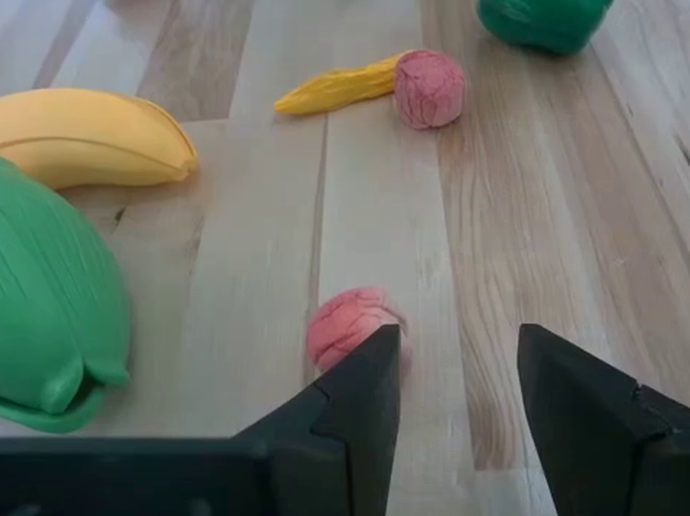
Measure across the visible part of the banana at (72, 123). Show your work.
Real size ≈ 3.4 cm
Endpoints: (72, 89), (72, 185)
Size in pixels = 185 - 89 = 96 px
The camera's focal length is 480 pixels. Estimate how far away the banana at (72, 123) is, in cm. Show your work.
Depth = focal length * real size / size in pixels = 480 * 3.4 / 96 = 17.0 cm
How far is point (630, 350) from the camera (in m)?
0.140
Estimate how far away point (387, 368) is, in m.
0.083
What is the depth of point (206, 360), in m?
0.144
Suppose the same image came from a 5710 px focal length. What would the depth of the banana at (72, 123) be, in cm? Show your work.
Depth = focal length * real size / size in pixels = 5710 * 3.4 / 96 = 202.2 cm
